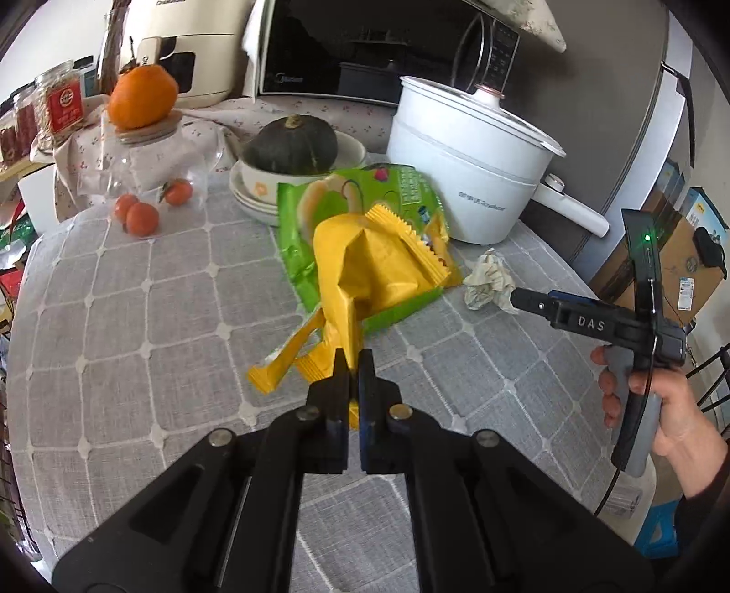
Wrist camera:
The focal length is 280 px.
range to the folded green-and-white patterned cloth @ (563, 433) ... Can't see any folded green-and-white patterned cloth
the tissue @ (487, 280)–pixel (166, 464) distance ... 303 mm
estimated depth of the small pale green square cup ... Not visible
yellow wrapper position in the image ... (366, 268)
